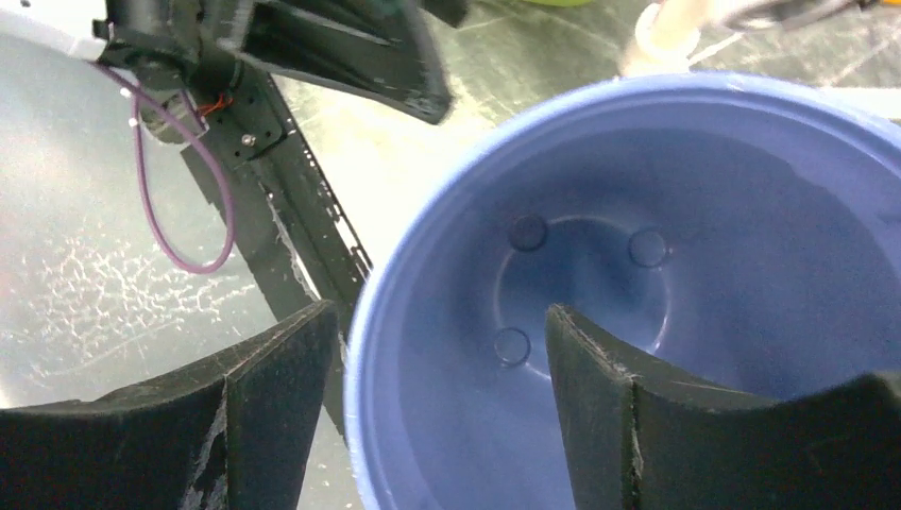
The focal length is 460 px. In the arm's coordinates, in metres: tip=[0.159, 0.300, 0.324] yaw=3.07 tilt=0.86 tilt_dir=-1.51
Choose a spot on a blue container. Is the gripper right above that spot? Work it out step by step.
Blue container: at (592, 228)
Going straight down, the gripper lands at: (503, 265)
Offset right in the image ~ 0.084 m
Offset up in the image ~ 0.034 m
Image right, in the arm's axes = (cos(yaw), sin(yaw)) = (cos(3.07), sin(3.07)) = (-0.997, 0.072)
Image up, in the arm's axes = (-sin(yaw), cos(yaw)) = (-0.072, -0.997)
Move = offset right * image right + offset up * image up = 0.084 * (-0.997, 0.072) + 0.034 * (-0.072, -0.997) = (-0.086, -0.028) m
Target = tip + move = (0.159, 0.300) + (-0.086, -0.028) = (0.073, 0.272) m
Length of the move = sqrt((-0.086)**2 + (-0.028)**2) = 0.090 m
Lined up (within 0.02 m)? 0.090 >= 0.02, so no
